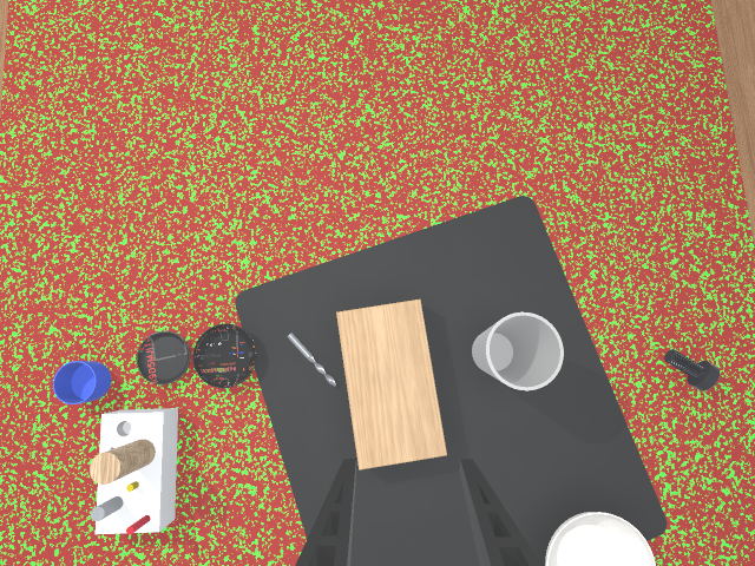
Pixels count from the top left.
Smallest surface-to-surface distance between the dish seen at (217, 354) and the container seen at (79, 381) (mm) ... 94
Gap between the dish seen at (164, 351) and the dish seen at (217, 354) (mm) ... 6
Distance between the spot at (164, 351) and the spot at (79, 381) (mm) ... 94
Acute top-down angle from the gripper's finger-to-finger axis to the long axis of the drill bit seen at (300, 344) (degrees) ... 47
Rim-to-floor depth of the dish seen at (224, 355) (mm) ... 12
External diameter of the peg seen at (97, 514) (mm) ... 13
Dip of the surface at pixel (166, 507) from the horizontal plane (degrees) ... 90
